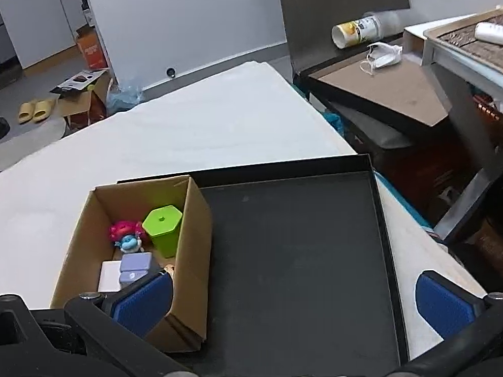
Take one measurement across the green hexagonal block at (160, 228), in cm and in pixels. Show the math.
Actual span ≈ 5.9 cm
Opposite edges: (156, 251), (165, 205)
Span in pixels = sqrt((165 - 156)^2 + (251 - 205)^2) = 47 px
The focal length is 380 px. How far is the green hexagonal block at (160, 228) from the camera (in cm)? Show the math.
Distance = focal length * actual span / span in pixels = 380 * 5.9 / 47 = 47.7 cm
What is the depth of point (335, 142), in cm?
60.3
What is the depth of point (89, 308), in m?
0.078
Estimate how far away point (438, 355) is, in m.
0.063
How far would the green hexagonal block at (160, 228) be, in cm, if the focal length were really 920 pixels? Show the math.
Distance = focal length * actual span / span in pixels = 920 * 5.9 / 47 = 115.5 cm
